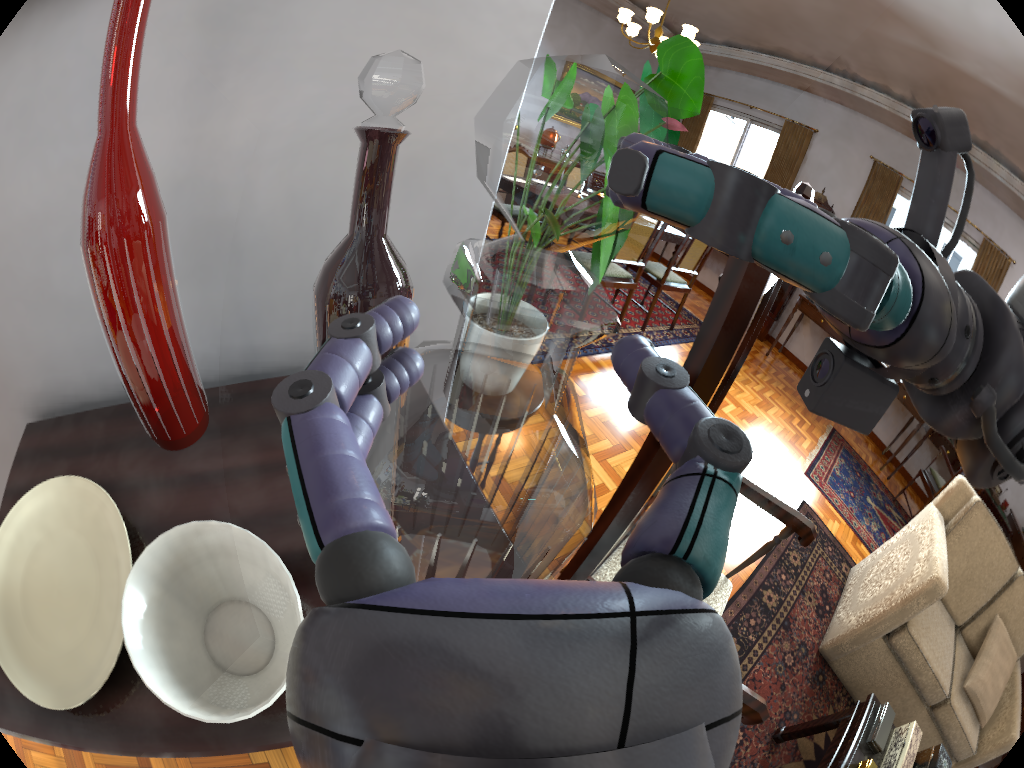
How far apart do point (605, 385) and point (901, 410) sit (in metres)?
3.750

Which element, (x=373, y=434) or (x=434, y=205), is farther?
(x=434, y=205)

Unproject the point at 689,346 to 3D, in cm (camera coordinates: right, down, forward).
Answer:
(150.6, -31.8, 291.2)

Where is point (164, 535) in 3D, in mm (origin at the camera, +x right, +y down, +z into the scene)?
(-206, 90, 139)

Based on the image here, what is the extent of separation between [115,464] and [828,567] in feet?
8.480

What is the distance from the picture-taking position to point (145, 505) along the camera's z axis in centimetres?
18.8

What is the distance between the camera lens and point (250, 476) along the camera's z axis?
0.251 m

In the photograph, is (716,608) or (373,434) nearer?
(373,434)

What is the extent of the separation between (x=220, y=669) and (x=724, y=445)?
28.6 cm

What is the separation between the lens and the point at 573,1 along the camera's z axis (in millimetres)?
2791

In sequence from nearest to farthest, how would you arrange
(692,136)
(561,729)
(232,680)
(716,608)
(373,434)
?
(561,729) < (373,434) < (232,680) < (716,608) < (692,136)

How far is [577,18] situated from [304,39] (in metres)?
5.215

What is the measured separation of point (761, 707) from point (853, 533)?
2.449m

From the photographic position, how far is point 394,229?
33.0cm

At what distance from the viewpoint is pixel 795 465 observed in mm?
2008

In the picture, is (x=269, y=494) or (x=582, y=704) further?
(x=269, y=494)

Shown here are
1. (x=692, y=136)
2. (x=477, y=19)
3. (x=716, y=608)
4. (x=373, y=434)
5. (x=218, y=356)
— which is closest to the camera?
(x=373, y=434)

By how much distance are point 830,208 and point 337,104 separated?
4.647 meters

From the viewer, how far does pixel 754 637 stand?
3.366 ft

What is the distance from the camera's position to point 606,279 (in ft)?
7.436

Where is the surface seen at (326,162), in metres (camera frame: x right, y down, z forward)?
(-0.158, -0.189, 0.252)

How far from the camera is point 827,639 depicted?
0.955 meters

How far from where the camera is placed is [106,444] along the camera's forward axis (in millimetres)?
201
